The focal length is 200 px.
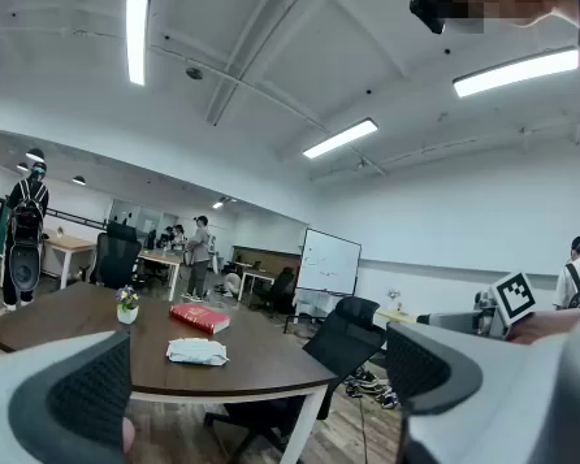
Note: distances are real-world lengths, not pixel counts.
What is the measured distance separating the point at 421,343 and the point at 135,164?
12.271ft

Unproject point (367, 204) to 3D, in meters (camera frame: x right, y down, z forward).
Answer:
(1.474, -0.518, 3.676)

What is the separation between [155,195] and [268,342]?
5.372 meters

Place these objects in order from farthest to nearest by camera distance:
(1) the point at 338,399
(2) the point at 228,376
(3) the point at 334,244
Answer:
(3) the point at 334,244
(1) the point at 338,399
(2) the point at 228,376

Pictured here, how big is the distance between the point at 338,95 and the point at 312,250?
2.278m

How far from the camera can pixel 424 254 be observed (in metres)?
2.658

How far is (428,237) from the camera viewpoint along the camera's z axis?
267.0cm

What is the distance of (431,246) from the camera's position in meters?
2.604

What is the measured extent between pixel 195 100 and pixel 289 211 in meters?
2.849

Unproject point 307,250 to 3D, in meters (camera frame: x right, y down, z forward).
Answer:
(0.266, 0.271, 2.945)

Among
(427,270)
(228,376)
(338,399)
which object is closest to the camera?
(228,376)

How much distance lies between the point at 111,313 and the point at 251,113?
3.480 metres

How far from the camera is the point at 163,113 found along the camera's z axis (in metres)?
2.767

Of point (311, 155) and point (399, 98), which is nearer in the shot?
point (399, 98)

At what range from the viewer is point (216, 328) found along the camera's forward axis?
81.6 centimetres

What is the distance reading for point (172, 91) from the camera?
265.0 cm

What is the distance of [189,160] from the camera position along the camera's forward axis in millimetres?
3066

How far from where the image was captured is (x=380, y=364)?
8.161 ft

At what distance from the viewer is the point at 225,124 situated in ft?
11.180

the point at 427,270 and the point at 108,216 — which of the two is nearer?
the point at 427,270

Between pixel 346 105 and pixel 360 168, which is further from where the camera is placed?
pixel 360 168

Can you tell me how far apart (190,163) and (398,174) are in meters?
3.672

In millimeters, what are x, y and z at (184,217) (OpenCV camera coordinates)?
(-2951, -419, 5000)
